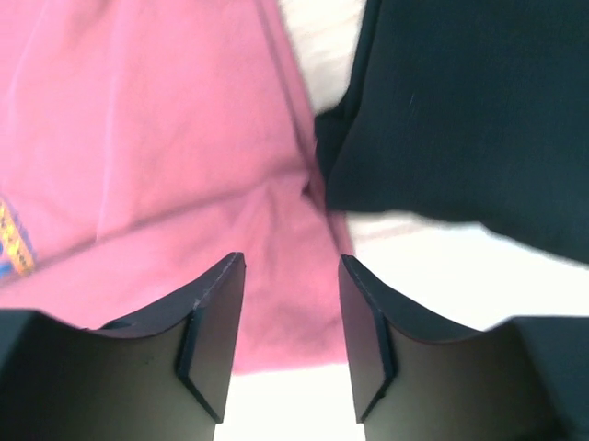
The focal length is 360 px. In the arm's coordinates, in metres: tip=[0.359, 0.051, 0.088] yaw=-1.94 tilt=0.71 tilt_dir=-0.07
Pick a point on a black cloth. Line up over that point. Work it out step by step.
Black cloth: pixel (458, 124)
Going straight down, the gripper lands at: (322, 225)
Offset right in the picture ~ 0.065 m
Offset up in the picture ~ 0.057 m
Picture right, in the arm's axes = (cos(yaw), sin(yaw)) = (cos(-1.94), sin(-1.94)) = (-0.361, -0.933)
Picture up, in the arm's axes = (-sin(yaw), cos(yaw)) = (0.933, -0.361)
Move = offset right * picture right + offset up * picture up = 0.065 * (-0.361, -0.933) + 0.057 * (0.933, -0.361) = (0.030, -0.081) m
Goal = tip + move = (0.359, 0.051) + (0.030, -0.081) = (0.389, -0.030) m
Length of the move = sqrt(0.030**2 + (-0.081)**2) = 0.086 m
Lined up to begin with (within 0.02 m)? 0.086 >= 0.02, so no
